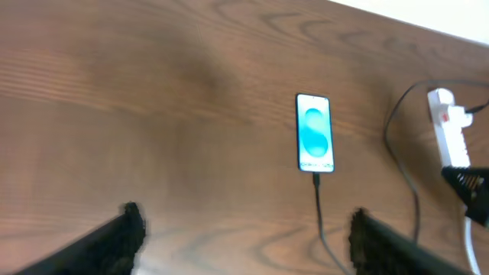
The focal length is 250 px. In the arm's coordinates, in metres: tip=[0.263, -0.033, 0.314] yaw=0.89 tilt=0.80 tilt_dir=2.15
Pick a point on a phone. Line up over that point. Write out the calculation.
Phone: pixel (313, 113)
Where the gripper would land: (183, 215)
Gap right in the picture ~ 0.241 m
Gap up in the picture ~ 0.202 m
Picture right, in the arm's axes = (cos(yaw), sin(yaw)) = (cos(0.89), sin(0.89)) = (0.629, 0.777)
Picture up, in the arm's axes = (-sin(yaw), cos(yaw)) = (-0.777, 0.629)
Move = gap right * picture right + gap up * picture up = 0.241 * (0.629, 0.777) + 0.202 * (-0.777, 0.629) = (-0.005, 0.314) m
Goal = tip + move = (0.263, -0.033) + (-0.005, 0.314) = (0.258, 0.281) m
Distance to move = sqrt((-0.005)**2 + 0.314**2) = 0.314 m
Lined up before moving (within 0.02 m)? 0.314 >= 0.02, so no
